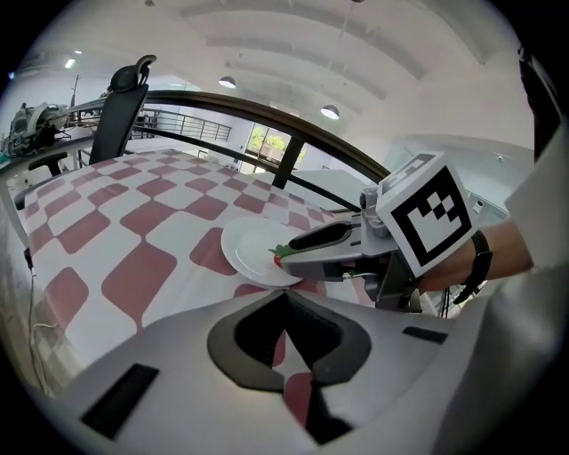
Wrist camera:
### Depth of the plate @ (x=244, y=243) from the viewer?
0.205 metres

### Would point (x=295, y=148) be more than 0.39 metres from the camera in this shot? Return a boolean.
true

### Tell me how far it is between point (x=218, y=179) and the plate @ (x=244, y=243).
0.270 metres

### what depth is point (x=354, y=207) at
0.640 metres

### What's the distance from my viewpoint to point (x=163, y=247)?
0.139 metres

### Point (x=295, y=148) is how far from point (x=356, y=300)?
0.560 metres

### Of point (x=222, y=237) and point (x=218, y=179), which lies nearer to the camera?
point (x=222, y=237)

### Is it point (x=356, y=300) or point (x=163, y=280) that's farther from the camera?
point (x=356, y=300)

